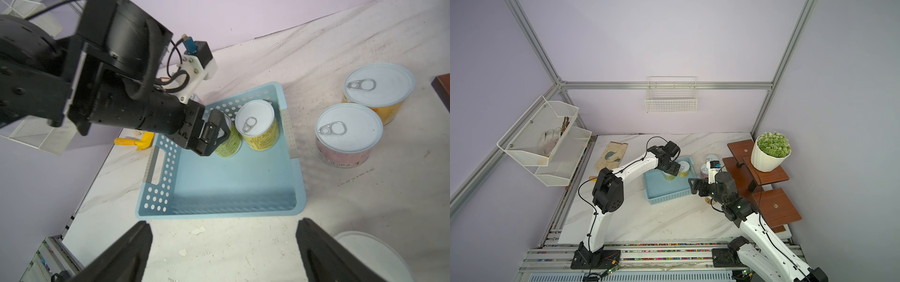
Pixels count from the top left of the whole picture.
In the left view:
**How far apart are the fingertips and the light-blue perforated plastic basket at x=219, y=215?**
13.7 centimeters

